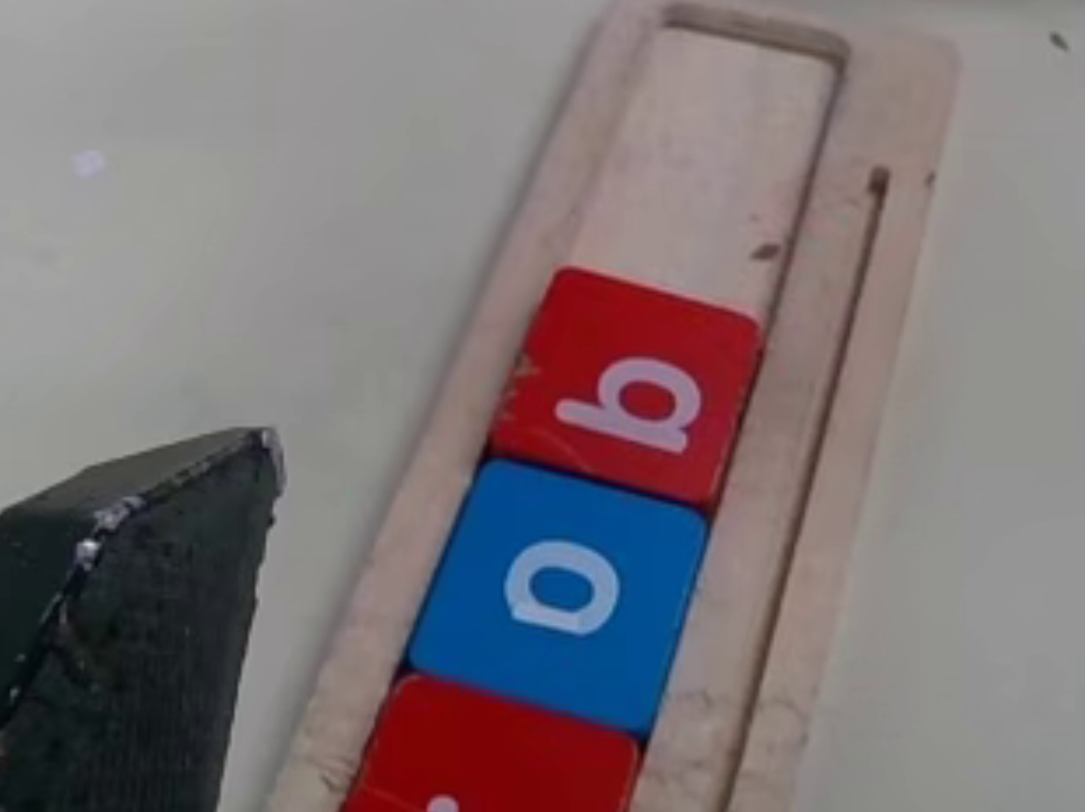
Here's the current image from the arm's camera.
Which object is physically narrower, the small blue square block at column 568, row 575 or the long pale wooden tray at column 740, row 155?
The small blue square block.
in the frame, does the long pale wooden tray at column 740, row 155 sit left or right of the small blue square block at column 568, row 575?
Right.
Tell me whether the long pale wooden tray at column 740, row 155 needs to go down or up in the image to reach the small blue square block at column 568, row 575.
Down.
